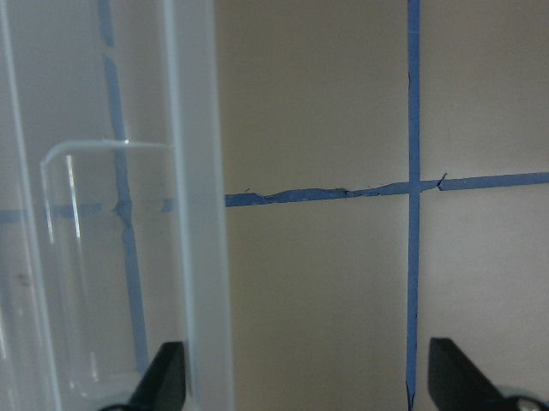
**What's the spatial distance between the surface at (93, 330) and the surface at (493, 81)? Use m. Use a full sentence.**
Taking depth into account, the surface at (93, 330) and the surface at (493, 81) are 0.386 metres apart.

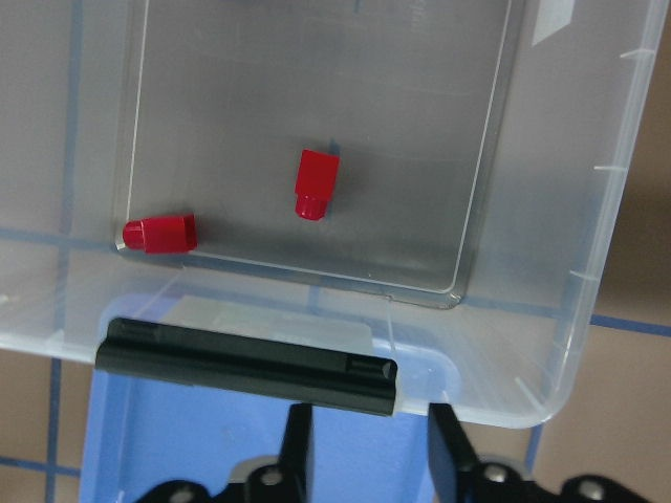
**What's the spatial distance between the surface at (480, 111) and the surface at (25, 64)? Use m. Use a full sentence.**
Taking depth into account, the surface at (480, 111) and the surface at (25, 64) are 0.402 metres apart.

